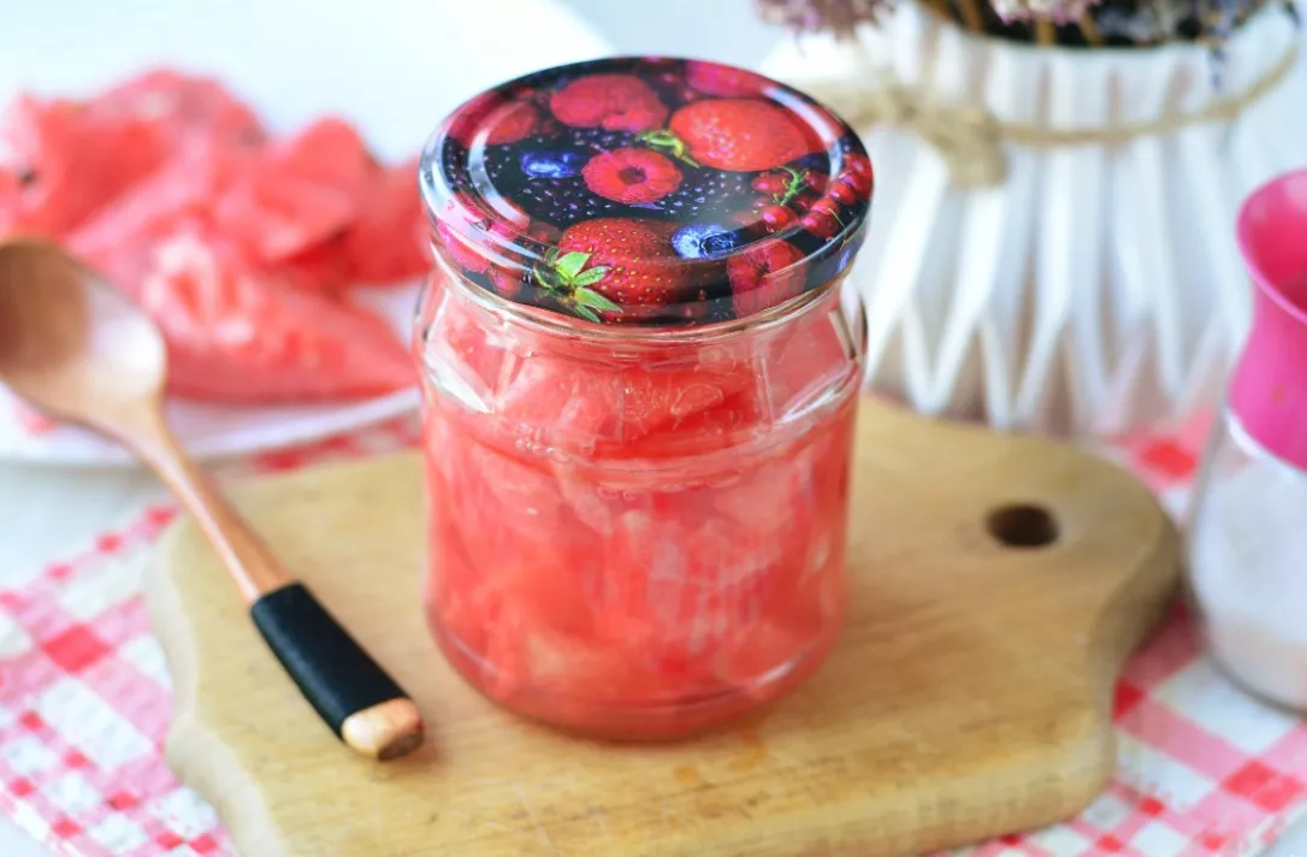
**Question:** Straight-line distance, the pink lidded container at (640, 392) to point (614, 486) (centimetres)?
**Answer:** 2.0 cm

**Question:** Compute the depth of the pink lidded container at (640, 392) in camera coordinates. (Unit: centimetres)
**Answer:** 43.5 cm

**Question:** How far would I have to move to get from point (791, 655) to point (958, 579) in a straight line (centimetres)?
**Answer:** 5.5 cm

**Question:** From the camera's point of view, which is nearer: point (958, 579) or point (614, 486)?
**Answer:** Point (614, 486)

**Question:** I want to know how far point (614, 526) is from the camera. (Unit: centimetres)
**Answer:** 44.8 cm

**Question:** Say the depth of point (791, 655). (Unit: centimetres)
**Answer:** 48.3 cm

